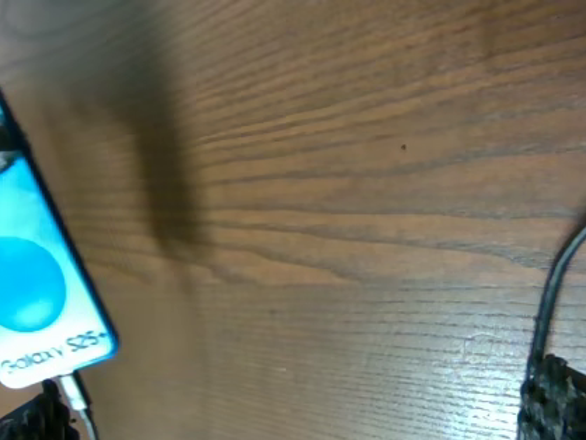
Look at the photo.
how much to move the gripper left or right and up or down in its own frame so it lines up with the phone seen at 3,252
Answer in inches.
left by 5.8 in and down by 1.1 in
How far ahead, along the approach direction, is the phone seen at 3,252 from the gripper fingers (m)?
0.141 m
